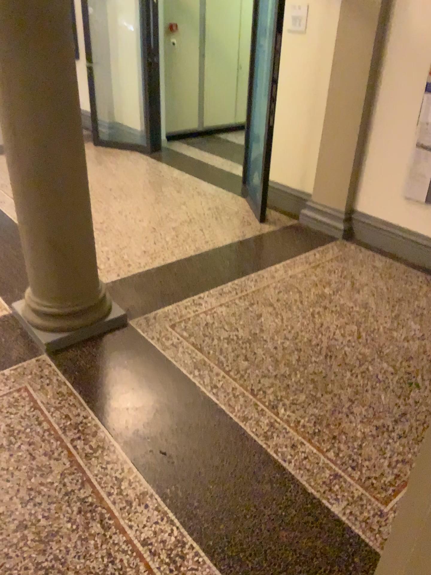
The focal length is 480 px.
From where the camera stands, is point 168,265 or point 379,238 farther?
point 379,238

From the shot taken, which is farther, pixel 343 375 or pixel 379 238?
pixel 379 238

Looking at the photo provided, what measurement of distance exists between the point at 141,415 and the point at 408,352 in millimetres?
1588

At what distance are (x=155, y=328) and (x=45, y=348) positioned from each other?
25.7 inches

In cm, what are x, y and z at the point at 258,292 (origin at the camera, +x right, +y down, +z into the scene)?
(31, 8, 342)

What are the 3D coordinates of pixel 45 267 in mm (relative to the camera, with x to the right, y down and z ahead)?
(-940, -77, 2662)

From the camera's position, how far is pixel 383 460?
7.07 feet

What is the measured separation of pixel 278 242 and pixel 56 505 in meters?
2.85

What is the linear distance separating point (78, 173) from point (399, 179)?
2533mm

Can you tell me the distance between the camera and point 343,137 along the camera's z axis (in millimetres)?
4051

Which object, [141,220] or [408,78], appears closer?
[408,78]

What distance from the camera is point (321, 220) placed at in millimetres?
4418

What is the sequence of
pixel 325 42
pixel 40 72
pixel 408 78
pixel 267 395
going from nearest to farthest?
1. pixel 40 72
2. pixel 267 395
3. pixel 408 78
4. pixel 325 42

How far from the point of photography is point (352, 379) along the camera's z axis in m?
2.61

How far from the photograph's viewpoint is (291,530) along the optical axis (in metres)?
1.84

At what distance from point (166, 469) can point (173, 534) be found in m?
0.31

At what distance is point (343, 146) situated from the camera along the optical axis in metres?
4.07

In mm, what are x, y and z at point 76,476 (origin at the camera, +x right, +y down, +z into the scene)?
(-585, 825, 2035)

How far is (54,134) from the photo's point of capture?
2365 millimetres

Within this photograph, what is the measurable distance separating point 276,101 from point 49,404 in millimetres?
3482

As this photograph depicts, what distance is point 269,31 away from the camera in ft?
14.6

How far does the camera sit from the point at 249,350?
2.82 meters

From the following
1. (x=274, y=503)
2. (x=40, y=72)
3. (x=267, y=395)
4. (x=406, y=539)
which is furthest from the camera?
(x=267, y=395)
